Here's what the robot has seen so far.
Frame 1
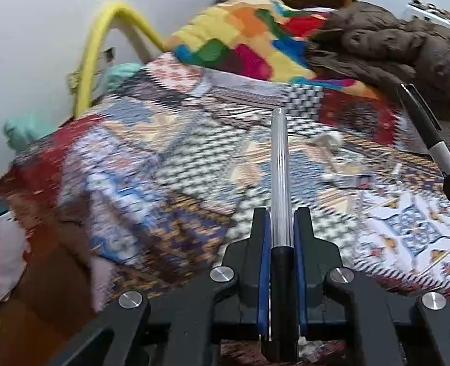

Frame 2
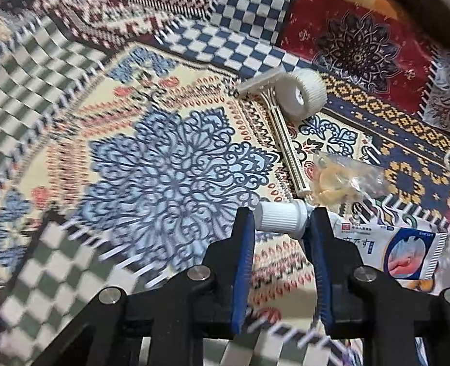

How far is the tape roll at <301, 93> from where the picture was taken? approx. 20.5 centimetres
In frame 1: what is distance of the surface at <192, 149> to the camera approx. 56.7 centimetres
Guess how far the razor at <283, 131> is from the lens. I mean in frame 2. approx. 21.4 centimetres
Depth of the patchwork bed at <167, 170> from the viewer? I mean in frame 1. approx. 52.2 centimetres
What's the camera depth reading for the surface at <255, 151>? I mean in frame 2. approx. 21.1 centimetres
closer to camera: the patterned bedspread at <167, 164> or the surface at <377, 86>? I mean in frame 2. the patterned bedspread at <167, 164>
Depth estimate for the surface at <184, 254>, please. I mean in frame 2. approx. 17.0 centimetres
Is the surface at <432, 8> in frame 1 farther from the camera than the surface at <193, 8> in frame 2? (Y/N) Y
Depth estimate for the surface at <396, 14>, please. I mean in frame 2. approx. 28.4 centimetres
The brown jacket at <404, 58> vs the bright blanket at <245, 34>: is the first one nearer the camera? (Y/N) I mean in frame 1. Y
